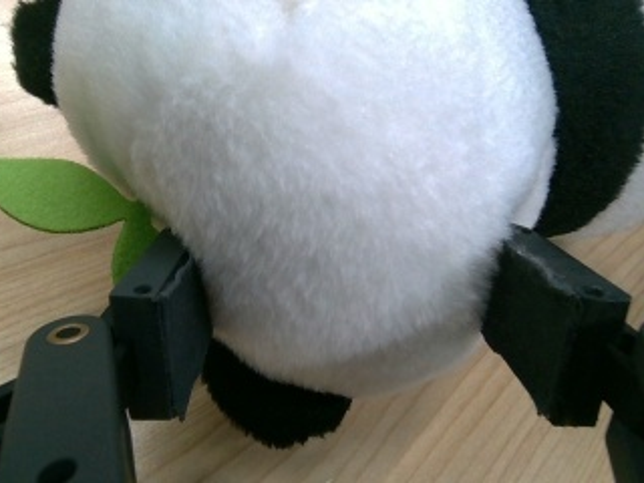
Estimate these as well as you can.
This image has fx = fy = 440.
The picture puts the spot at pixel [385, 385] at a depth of 10 centimetres.
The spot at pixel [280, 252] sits 8 centimetres from the camera.
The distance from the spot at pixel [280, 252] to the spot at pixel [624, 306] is 6 centimetres.
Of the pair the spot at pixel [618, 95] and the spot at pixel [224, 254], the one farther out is the spot at pixel [618, 95].
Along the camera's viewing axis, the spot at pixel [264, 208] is 9 centimetres out.
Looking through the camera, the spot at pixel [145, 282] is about 7 centimetres away.
